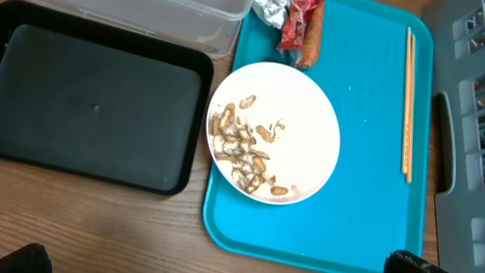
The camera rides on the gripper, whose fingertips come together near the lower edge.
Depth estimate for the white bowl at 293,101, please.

18.8 inches

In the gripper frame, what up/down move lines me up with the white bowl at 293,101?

3.6 inches down

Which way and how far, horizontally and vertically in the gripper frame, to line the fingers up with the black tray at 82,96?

6.8 inches left, 2.8 inches down

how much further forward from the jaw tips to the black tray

13.8 inches

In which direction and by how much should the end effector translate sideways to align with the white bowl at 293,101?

4.0 inches right

